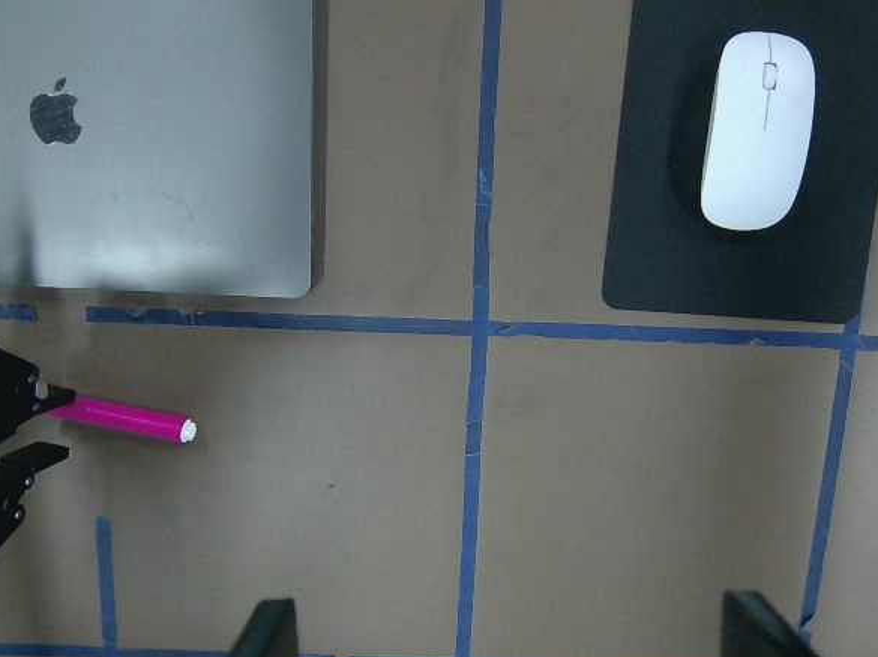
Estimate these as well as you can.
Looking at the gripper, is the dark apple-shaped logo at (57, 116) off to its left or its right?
left
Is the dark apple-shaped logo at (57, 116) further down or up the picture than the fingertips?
Up
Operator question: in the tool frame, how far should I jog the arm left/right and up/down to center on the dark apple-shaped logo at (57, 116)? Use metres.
left: 0.248; up: 0.174
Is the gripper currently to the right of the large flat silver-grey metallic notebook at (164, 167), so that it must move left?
Yes
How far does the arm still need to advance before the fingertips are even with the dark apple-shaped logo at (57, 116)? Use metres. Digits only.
0.273
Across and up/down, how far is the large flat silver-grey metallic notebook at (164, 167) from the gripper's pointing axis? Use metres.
left: 0.187; up: 0.144
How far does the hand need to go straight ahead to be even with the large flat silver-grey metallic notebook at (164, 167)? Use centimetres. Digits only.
27.6
